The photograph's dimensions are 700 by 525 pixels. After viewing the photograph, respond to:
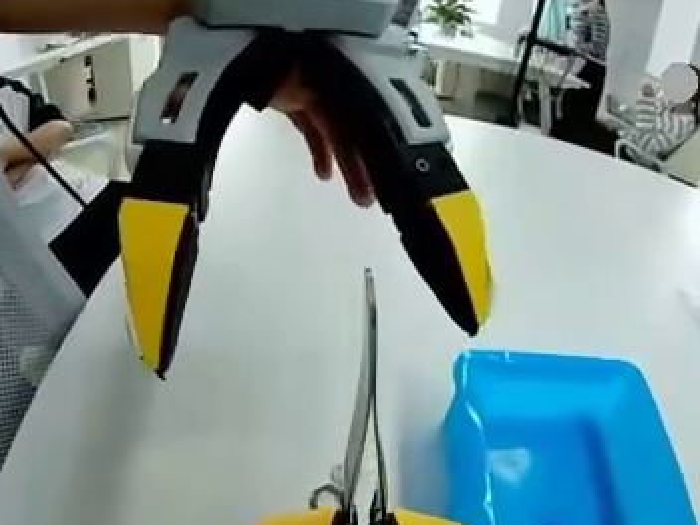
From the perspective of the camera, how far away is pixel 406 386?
0.247 metres

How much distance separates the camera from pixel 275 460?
0.200 m

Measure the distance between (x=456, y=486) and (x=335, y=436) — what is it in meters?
0.072

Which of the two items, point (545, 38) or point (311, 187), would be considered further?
point (545, 38)

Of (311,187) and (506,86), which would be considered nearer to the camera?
(311,187)

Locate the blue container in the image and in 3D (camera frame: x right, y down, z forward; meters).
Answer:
[585,474], at (0.140, 0.121, 0.197)

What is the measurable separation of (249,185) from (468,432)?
13.76 inches

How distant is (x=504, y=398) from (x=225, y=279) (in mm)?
216

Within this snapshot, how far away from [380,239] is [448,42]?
2.174 m

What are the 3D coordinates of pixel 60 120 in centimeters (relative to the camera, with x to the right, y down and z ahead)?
(-68.3, -36.5, 79.0)

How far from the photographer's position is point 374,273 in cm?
33.4

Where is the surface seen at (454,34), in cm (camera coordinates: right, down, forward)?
(72.5, -168.6, 268.4)

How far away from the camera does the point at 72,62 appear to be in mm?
2688

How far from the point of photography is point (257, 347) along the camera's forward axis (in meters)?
0.263

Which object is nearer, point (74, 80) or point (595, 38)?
point (595, 38)

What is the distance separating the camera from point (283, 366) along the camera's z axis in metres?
0.252

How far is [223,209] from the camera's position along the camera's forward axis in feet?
1.296

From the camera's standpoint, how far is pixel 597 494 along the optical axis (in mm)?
186
